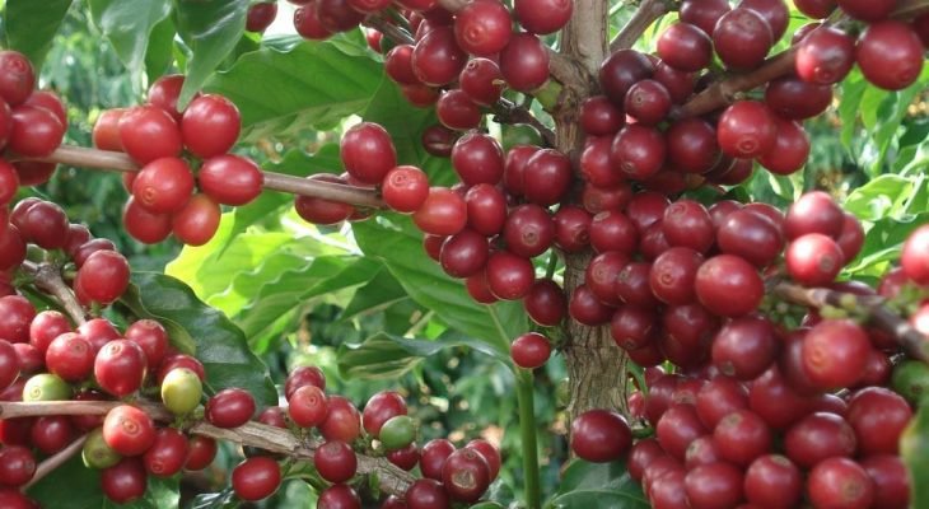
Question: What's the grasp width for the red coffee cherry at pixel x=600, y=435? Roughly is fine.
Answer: 13 millimeters

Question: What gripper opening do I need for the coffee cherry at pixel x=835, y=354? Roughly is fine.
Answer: 13 millimeters

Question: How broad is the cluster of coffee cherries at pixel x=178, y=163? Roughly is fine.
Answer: 40 millimeters

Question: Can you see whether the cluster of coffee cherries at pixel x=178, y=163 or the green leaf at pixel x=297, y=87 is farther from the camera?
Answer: The green leaf

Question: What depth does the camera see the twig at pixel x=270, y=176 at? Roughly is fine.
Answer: 398 millimeters

